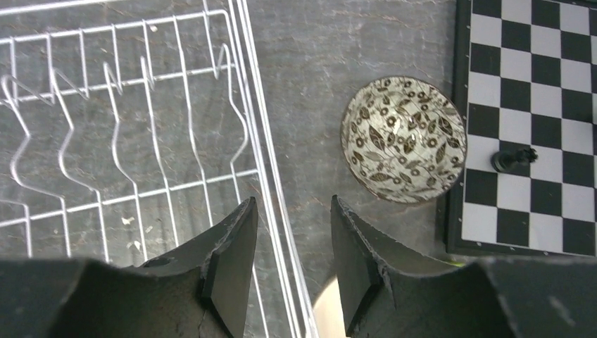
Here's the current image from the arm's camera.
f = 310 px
- camera-to-surface at (515, 65) distance: 0.331 m
- depth to the surface at (175, 63): 0.318 m
- the surface at (258, 293) depth from viewpoint: 0.289 m
